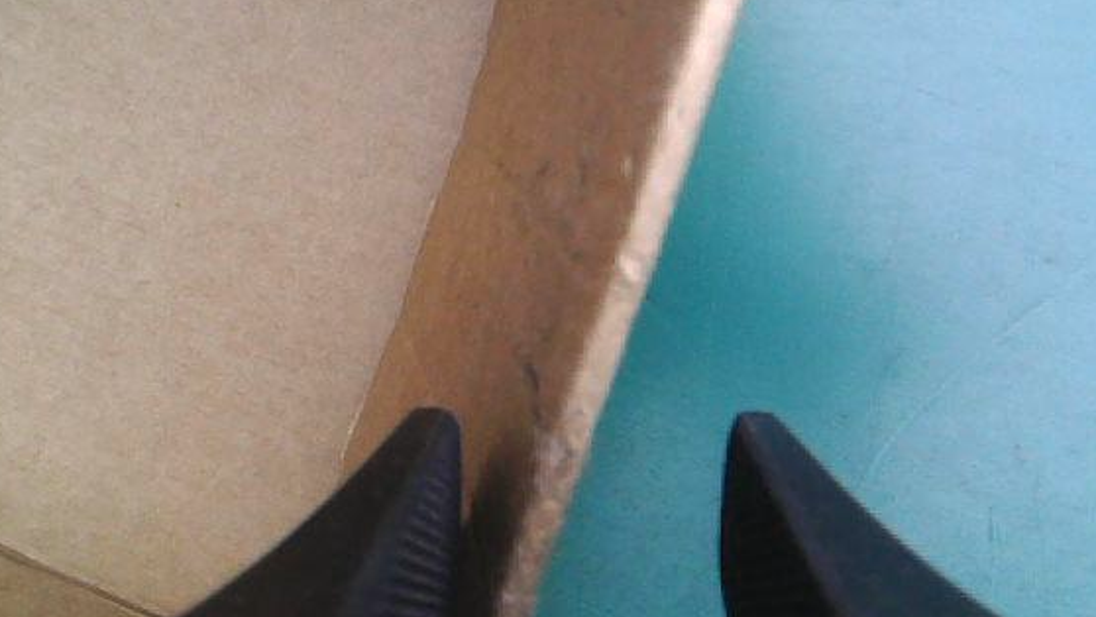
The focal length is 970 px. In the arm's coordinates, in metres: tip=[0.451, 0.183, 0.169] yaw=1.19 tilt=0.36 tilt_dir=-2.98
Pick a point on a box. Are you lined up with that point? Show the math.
Box: at (332, 85)
Where the gripper would land: (592, 480)
Error right in the picture ≈ -0.070 m
Error up in the picture ≈ 0.056 m
Picture right, in the arm's axes = (cos(yaw), sin(yaw)) = (cos(1.19), sin(1.19)) = (0.372, 0.928)
Picture up, in the arm's axes = (-sin(yaw), cos(yaw)) = (-0.928, 0.372)
Move = error right × picture right + error up × picture up = -0.070 × (0.372, 0.928) + 0.056 × (-0.928, 0.372) = (-0.078, -0.044) m
Target = tip + move = (0.451, 0.183) + (-0.078, -0.044) = (0.373, 0.139) m
Distance to move = √((-0.078)² + (-0.044)²) = 0.090 m
Lined up (within 0.02 m)? 0.090 ≥ 0.02, so no
